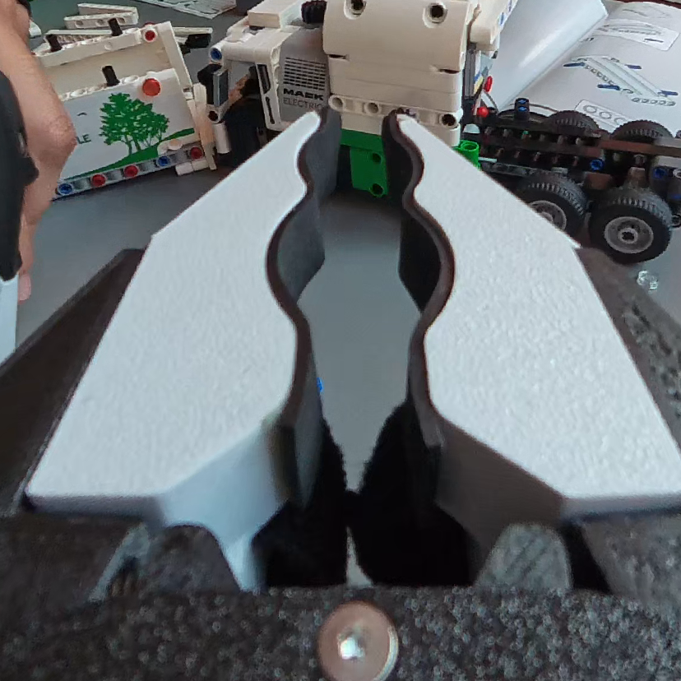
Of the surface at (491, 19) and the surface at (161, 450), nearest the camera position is the surface at (161, 450).
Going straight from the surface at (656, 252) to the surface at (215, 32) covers 14.1 inches.
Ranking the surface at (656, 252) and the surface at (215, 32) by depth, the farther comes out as the surface at (215, 32).
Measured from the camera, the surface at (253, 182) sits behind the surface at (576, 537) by 1.6 inches.
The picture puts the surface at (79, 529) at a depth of 2.7 inches.
